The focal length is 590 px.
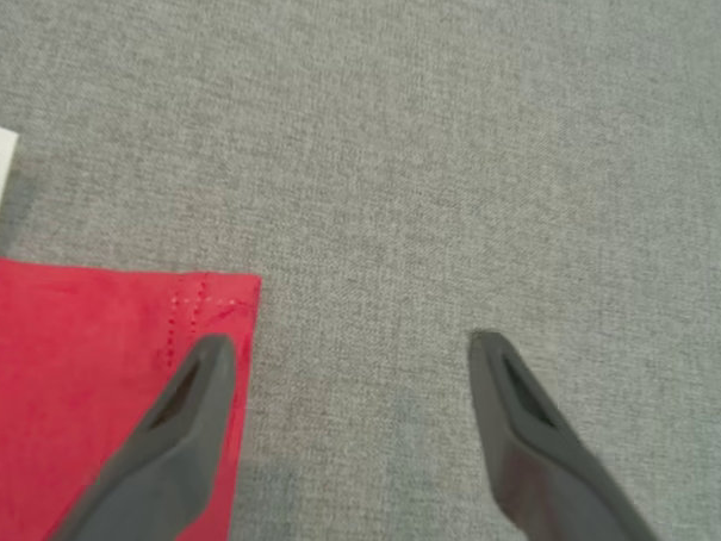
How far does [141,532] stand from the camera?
0.068 metres

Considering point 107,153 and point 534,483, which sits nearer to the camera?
point 534,483

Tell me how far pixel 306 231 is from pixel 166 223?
3.6 centimetres

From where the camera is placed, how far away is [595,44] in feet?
0.723

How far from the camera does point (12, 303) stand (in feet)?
0.403

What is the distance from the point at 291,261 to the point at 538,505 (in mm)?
91

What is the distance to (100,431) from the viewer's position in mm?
122

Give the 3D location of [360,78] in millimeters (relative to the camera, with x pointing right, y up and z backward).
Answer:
(0, 57, -179)

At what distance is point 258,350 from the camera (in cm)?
14.2

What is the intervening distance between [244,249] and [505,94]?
0.339 ft

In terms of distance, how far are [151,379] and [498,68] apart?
0.483 ft

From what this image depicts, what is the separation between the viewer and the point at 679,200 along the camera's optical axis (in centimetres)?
20.8

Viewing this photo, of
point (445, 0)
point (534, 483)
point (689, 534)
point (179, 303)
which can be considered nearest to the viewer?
point (534, 483)

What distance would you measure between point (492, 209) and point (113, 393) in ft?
0.383

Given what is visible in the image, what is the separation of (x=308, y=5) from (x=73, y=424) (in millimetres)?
136

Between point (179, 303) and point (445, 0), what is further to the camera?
point (445, 0)

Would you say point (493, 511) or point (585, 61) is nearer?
point (493, 511)

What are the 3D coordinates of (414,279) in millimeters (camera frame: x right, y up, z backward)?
(15, -3, -163)

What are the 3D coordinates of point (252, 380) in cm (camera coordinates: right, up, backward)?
(-2.6, -2.7, -14.0)

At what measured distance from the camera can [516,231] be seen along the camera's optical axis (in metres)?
0.179

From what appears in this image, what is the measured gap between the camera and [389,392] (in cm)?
15.0

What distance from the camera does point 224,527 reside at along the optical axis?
125mm

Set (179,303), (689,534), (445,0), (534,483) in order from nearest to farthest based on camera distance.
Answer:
(534,483), (179,303), (689,534), (445,0)
